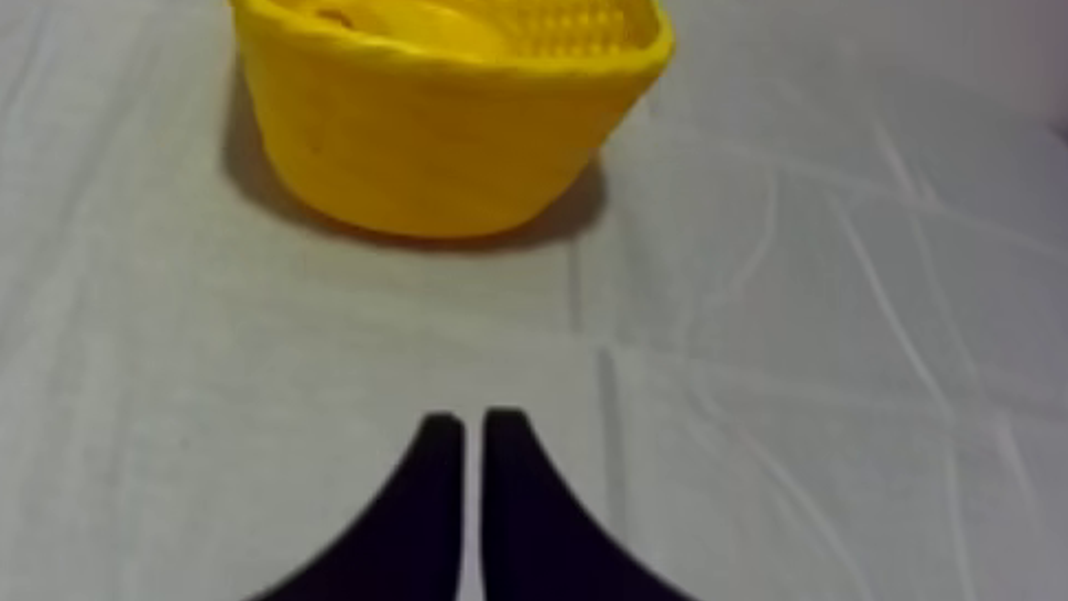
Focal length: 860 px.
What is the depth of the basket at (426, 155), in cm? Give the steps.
Actual size ~ 16.3 cm
Edge pixels: (238, 52), (672, 52)
Size in the image = 672 - 238 = 434 px
Depth = focal length * actual size / size in the image = 860 * 16.3 / 434 = 32.3 cm
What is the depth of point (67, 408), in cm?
26.4
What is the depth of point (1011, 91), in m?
0.689
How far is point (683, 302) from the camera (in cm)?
38.7
